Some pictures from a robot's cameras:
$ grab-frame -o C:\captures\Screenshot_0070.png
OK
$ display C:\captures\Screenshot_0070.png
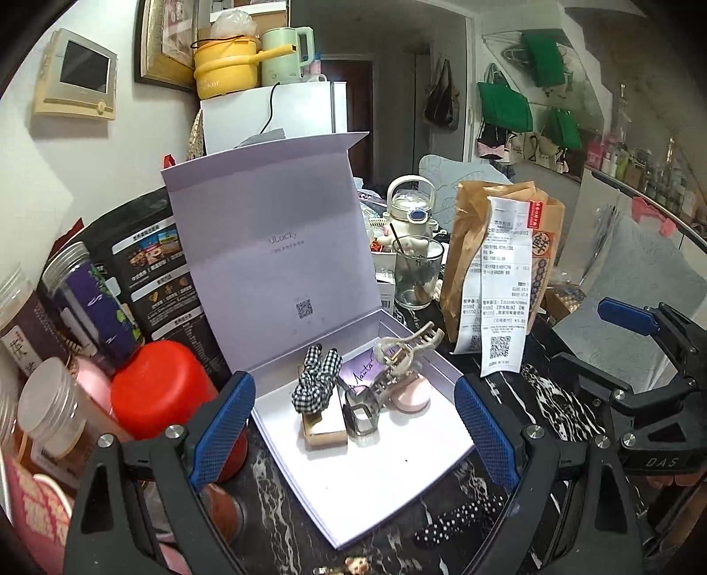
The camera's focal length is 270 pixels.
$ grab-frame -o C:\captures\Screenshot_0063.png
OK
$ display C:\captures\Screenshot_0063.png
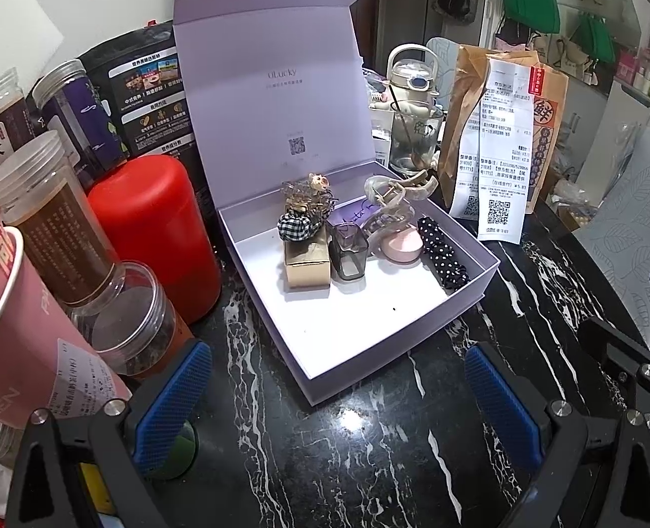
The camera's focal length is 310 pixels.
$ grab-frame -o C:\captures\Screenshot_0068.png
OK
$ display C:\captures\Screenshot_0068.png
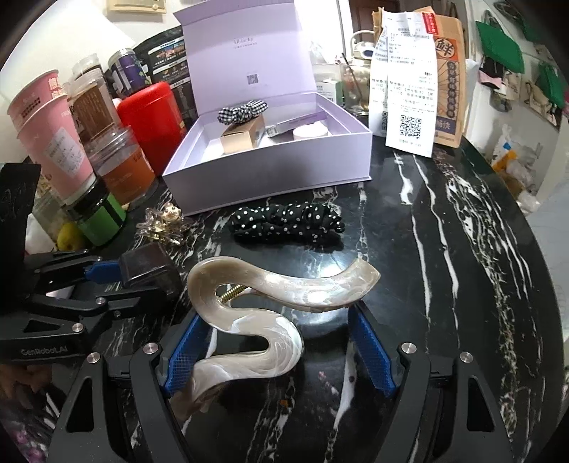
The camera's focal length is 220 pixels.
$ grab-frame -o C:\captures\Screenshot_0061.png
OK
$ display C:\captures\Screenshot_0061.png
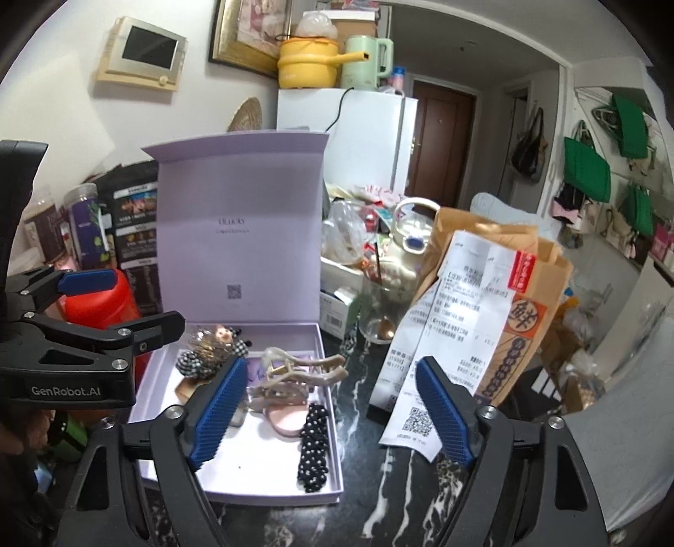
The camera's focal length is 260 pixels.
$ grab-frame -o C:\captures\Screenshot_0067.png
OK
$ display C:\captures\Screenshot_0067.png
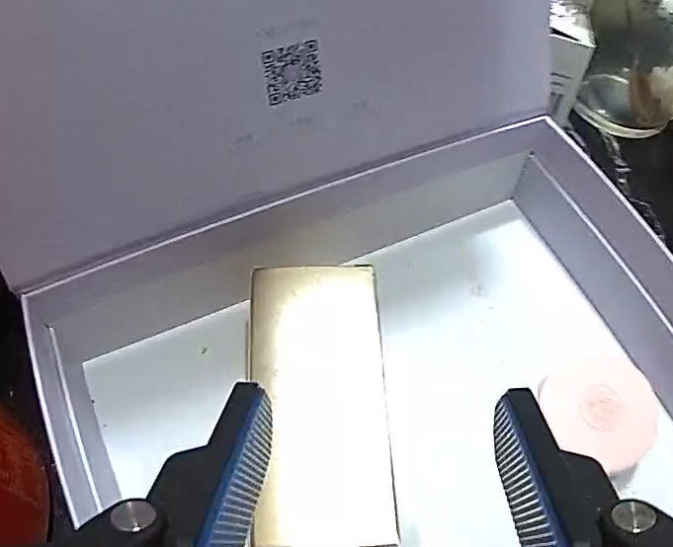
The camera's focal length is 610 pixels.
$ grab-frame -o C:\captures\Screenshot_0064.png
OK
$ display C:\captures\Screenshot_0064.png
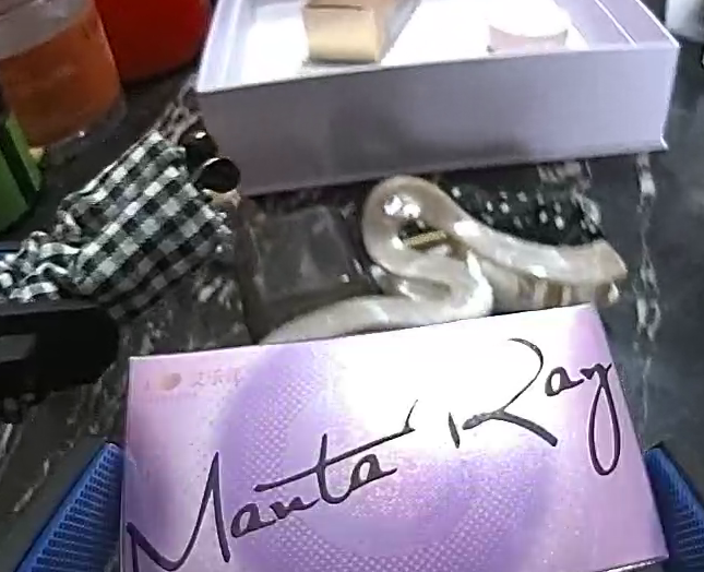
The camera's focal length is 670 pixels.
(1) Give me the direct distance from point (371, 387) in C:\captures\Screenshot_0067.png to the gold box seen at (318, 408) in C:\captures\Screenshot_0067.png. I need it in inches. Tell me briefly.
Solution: About 0.7 inches apart.
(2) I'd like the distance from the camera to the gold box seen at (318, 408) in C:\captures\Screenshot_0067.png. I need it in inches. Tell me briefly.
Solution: Approximately 7.3 inches.
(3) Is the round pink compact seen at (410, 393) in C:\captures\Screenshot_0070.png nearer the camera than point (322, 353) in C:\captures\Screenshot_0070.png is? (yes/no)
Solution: Yes
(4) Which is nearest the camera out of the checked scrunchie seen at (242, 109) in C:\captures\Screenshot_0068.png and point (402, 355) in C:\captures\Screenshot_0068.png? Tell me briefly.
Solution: Going with point (402, 355) in C:\captures\Screenshot_0068.png.
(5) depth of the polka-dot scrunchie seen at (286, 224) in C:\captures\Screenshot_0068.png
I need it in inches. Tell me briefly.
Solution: About 7.0 inches from the camera.
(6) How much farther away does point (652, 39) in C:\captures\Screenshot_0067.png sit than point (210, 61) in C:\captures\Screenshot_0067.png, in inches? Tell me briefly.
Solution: Roughly 4.2 inches.
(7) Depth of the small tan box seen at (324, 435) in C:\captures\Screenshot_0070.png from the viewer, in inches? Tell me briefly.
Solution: 10.1 inches, roughly.
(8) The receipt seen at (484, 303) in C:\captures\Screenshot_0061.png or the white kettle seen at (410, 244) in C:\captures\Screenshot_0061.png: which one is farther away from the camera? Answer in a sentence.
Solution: My answer is the white kettle.
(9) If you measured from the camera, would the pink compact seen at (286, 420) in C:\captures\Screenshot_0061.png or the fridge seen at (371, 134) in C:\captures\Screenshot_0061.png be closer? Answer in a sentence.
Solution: It's the pink compact.
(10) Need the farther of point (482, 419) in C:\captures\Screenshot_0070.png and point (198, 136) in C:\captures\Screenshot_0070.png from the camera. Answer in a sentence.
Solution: Point (198, 136) in C:\captures\Screenshot_0070.png is further away.
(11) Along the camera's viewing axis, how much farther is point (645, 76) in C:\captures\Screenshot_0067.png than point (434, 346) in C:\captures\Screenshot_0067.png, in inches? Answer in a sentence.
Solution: It's 2.0 inches farther away.
